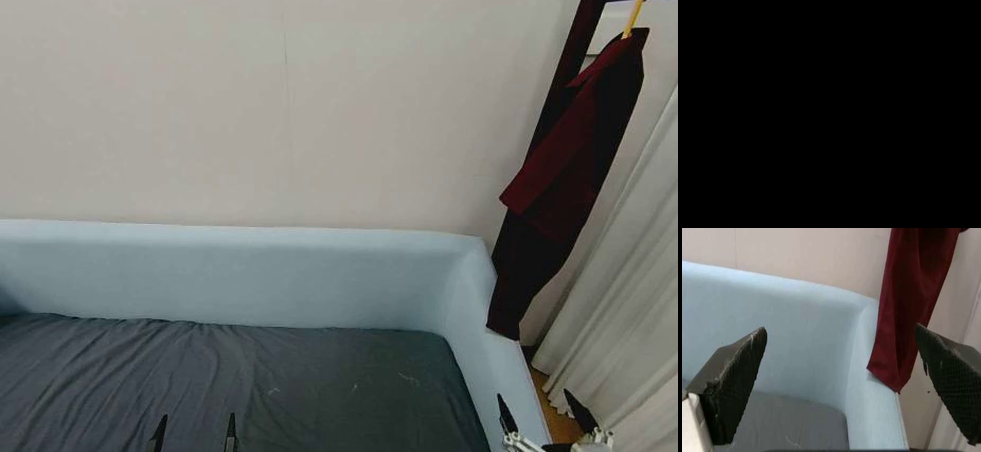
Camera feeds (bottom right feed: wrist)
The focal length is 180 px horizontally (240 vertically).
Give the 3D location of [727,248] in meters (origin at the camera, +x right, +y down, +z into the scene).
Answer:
(-0.452, -0.301, 0.759)

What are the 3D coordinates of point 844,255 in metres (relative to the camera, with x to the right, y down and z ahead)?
(0.053, -0.273, 0.770)

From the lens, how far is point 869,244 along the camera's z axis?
2.460 feet

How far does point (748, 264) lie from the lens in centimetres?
78.7

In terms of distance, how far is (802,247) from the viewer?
0.77 meters

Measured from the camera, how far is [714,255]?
765 millimetres

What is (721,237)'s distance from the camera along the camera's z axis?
0.73 m

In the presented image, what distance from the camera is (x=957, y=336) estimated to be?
794 mm

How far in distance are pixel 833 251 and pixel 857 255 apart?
10.0 cm

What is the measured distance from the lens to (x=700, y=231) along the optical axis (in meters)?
0.72

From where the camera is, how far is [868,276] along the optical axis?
78.7 cm

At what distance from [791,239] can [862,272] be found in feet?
1.06

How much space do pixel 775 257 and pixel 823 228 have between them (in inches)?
9.00

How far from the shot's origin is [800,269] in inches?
31.22

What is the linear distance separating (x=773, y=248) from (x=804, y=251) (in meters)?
0.14

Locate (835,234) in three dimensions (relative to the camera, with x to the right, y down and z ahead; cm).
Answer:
(1.7, -33.2, 74.7)
